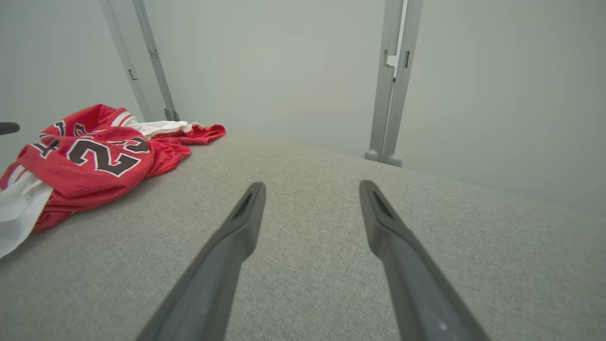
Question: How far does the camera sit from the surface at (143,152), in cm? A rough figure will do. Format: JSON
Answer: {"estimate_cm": 33}

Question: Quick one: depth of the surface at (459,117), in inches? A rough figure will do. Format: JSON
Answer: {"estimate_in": 21}

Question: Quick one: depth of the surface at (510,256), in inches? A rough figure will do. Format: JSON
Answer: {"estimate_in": 8}

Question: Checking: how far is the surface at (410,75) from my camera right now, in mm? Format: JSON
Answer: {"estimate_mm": 541}

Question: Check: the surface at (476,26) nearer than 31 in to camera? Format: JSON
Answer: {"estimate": true}

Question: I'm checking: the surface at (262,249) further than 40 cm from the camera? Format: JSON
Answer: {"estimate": false}

